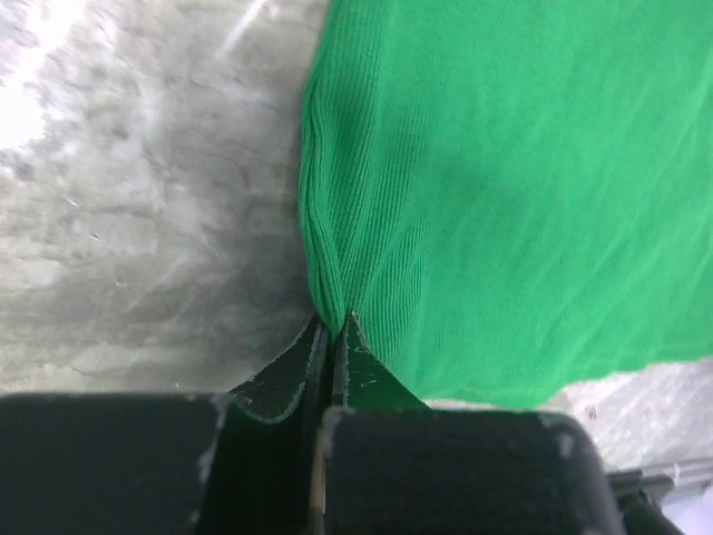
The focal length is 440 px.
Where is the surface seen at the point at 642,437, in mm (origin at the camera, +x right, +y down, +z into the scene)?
(262, 152, 393)

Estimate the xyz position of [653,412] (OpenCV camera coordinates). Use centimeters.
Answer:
(26.0, 12.4, 37.6)

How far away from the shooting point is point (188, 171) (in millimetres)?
120

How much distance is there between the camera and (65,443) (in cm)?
3.2

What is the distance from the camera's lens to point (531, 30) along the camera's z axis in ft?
0.49

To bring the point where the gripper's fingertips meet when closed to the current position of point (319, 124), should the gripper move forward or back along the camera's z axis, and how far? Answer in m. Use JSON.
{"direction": "back", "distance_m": 0.021}

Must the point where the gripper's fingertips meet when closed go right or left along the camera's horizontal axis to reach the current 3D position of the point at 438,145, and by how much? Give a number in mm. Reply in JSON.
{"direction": "right", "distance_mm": 36}

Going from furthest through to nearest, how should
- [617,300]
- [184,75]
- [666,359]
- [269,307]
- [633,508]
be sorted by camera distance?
[633,508] > [666,359] > [617,300] > [269,307] > [184,75]

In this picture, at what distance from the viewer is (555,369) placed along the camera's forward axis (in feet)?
0.83

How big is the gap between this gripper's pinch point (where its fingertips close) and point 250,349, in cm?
3.5

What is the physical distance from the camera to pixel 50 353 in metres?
0.13

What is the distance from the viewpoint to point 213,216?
12.9 cm

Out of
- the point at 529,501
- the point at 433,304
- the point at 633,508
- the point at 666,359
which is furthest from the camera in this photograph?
the point at 633,508

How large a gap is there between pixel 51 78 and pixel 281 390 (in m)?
0.09

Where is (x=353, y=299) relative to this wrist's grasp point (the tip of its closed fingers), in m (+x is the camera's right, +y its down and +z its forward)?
(0.005, -0.007, 0.020)

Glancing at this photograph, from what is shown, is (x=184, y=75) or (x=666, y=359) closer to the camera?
(x=184, y=75)

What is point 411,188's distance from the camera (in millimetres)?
159

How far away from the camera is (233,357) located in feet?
0.51

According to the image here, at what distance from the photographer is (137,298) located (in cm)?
13.1

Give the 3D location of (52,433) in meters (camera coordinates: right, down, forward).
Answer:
(-0.023, 0.012, 0.032)

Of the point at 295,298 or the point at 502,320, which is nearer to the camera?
the point at 295,298

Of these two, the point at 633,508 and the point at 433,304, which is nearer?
the point at 433,304

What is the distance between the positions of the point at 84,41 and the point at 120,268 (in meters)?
0.06

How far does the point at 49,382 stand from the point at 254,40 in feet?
0.38

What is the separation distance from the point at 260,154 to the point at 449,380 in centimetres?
15.0

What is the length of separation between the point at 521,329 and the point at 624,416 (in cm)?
20.0

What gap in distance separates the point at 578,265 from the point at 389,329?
0.11 metres
